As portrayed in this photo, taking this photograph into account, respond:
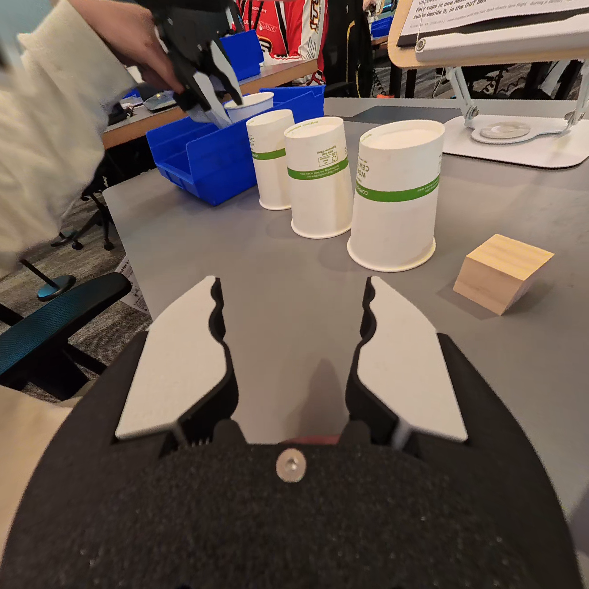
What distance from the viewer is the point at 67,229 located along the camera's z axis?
2493 mm

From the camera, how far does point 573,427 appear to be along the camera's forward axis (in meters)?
0.14

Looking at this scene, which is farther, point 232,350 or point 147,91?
point 147,91

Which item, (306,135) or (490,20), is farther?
(490,20)

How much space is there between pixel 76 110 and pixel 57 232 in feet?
0.55

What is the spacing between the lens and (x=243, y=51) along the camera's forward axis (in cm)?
77.1

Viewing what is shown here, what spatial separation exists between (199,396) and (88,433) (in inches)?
0.98

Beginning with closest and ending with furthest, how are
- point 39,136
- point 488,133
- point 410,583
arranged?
point 410,583 < point 39,136 < point 488,133

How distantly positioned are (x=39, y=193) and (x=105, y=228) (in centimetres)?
218.3

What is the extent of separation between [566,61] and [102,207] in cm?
381.5

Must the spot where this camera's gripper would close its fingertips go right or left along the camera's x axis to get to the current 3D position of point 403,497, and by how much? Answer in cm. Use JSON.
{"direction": "right", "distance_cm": 2.1}

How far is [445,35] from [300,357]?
418 mm

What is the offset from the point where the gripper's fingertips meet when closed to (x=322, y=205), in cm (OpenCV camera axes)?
(3.2, -9.1, 13.8)

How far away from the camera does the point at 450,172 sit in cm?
35.4

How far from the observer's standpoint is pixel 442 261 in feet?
0.80

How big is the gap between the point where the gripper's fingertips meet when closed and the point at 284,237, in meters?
0.19

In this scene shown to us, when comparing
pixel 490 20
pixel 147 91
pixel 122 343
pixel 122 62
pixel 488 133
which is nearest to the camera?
pixel 490 20

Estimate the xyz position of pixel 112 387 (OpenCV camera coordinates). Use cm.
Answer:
(-5.0, 2.6, 6.8)

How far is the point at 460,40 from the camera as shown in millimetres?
287

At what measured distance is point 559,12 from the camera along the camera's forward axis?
0.785 ft

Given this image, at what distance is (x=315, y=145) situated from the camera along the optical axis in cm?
24.2

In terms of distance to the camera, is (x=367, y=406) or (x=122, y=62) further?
(x=122, y=62)

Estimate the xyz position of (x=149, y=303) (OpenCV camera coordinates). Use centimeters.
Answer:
(-16.8, 1.0, 28.6)

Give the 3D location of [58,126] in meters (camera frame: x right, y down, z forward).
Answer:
(-0.304, -0.217, 0.318)

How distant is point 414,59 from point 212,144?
0.31m

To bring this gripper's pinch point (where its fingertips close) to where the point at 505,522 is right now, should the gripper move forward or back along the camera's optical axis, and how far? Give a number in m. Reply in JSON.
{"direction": "back", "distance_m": 0.098}

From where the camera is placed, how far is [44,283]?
1869 millimetres
